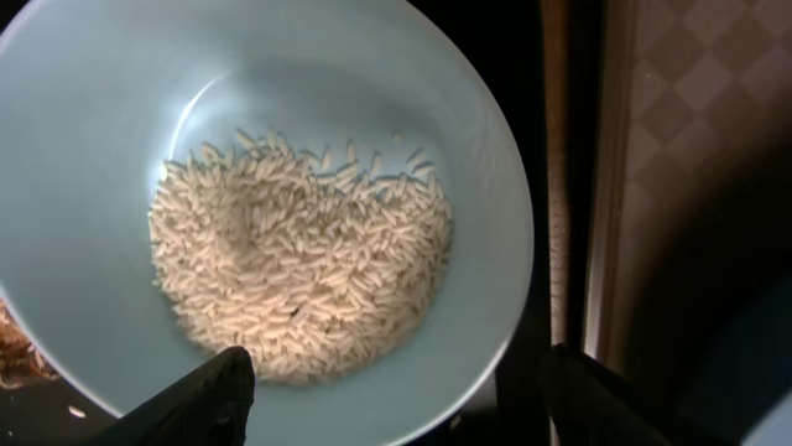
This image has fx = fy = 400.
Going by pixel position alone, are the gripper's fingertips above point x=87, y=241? No.
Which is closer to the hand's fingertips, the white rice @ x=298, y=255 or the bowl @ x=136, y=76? The white rice.
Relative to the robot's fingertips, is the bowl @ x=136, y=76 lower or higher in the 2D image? Higher.
